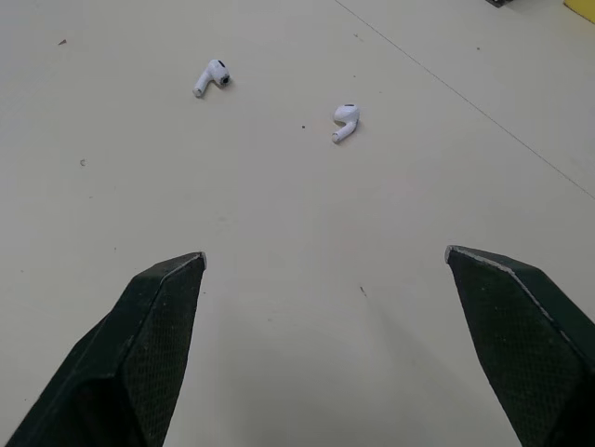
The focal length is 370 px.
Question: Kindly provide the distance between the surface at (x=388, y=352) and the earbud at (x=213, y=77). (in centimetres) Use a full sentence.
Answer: Between the surface at (x=388, y=352) and the earbud at (x=213, y=77), the distance is 19.5cm.

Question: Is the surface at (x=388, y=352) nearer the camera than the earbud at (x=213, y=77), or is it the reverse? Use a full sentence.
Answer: Comparing the surface at (x=388, y=352) and the earbud at (x=213, y=77), the smaller distance from the camera belongs to the surface at (x=388, y=352).

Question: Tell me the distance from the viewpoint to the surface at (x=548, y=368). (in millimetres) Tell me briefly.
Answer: The surface at (x=548, y=368) appears at a camera distance of 62mm.

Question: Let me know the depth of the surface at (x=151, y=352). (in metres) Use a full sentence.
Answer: Seen from the camera, the surface at (x=151, y=352) lies at a depth of 0.066m.

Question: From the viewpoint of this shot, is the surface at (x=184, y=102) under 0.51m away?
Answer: Yes.

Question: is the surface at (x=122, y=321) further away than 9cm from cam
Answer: No.

